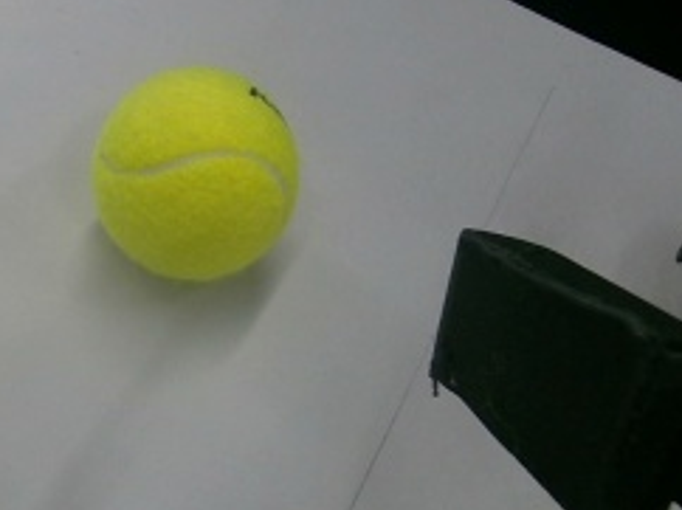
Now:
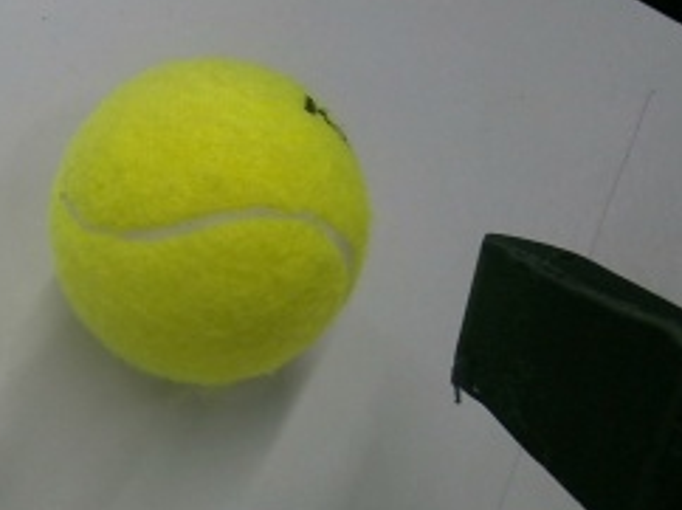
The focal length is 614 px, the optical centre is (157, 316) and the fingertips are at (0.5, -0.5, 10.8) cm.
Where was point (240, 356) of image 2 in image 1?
[217, 247]
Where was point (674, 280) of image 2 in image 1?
[562, 227]
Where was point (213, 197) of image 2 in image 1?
[192, 144]
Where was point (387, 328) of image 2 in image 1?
[334, 257]
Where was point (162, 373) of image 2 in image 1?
[166, 271]
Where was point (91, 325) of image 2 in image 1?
[119, 240]
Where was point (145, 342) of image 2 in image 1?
[154, 243]
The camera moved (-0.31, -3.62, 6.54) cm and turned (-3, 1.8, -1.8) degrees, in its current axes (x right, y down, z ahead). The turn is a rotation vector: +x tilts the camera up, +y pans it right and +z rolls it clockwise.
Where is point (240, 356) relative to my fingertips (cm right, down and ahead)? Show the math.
Same point in image 1: (217, 247)
Lens distortion: small
Without the rotation = (217, 247) rotated by (3, -1.8, 1.8) degrees = (201, 216)
Parallax in y = 216 − 356 = -140 px
Pixels from centre = 216 − 316 = -100 px
Depth = (focal length × move down − pixels from centre × move ahead) / parallax = (614 × (-3.62) − (-100) × 6.54) / (-140) = (-2222.68 − (-654)) / (-140) = -1568.68 / (-140) = 11.2 cm
Right of the camera = (x − centre x) × depth / focal length = (240 − 157) × 11.2 / 614 = 1.5 cm
Down from the camera = (y − centre y) × depth / focal length = (356 − 316) × 11.2 / 614 = 0.7 cm
Offset = (right, down, depth) − fingertips = (1.5, 0.7, 11.2) − (0.5, -0.5, 10.8) = (1.0, 1.2, 0.4) cm
Is that point where the fingertips would close? maybe
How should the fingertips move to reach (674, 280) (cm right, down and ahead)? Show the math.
Same point in image 1: (562, 227)
Lens distortion: small
Without the rotation = (562, 227) rotated by (3, -1.8, 1.8) degrees = (541, 208)
Parallax in x = 541 − 674 = -133 px
Pixels from centre = 541 − 157 = 384 px
Depth = (focal length × move right − pixels from centre × move ahead) / parallax = (614 × (-0.31) − 384 × 6.54) / (-133) = (-190.34 − 2511.36) / (-133) = -2701.7 / (-133) = 20.3 cm
Right of the camera ≈ 17.3 cm
Down from the camera ≈ -1.2 cm
Offset = (right, down, depth) − fingertips = (17.3, -1.2, 20.3) − (0.5, -0.5, 10.8) = (16.8, -0.7, 9.5) cm
Is that point where the fingertips would close? no
